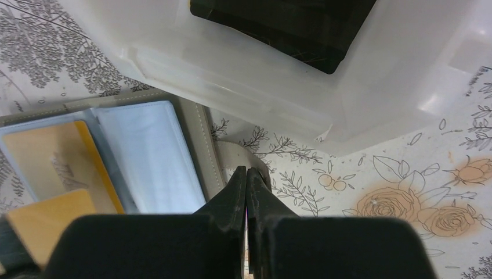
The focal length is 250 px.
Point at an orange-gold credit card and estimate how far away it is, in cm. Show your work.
Location: (53, 152)
Opposite edges: (30, 188), (100, 158)
Apparent size = sqrt((100 - 30)**2 + (188 - 158)**2) = 76 px
Actual size ~ 5.7 cm
Depth = focal length * actual size / apparent size = 250 * 5.7 / 76 = 18.8 cm
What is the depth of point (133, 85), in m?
0.163
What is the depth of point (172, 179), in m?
0.176
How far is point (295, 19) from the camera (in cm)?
12.6
